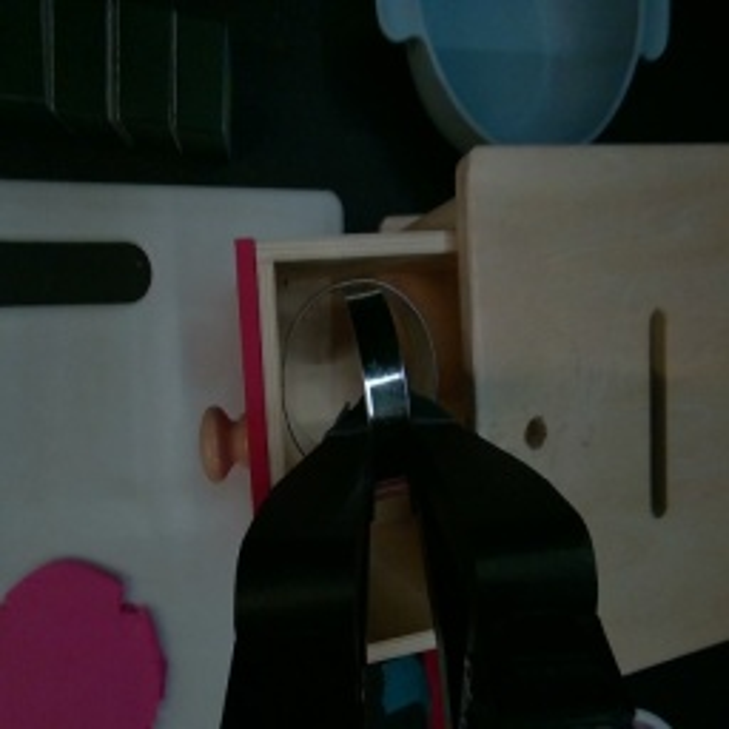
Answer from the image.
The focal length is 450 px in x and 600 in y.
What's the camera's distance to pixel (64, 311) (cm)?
Maybe 21.2 cm.
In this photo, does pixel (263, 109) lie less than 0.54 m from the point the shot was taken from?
Yep
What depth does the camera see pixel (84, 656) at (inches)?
Approximately 8.5 in.
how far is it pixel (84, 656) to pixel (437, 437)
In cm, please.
They're about 21.1 cm apart.
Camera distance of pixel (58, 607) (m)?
It's about 0.212 m away.
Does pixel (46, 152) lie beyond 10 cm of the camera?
Yep
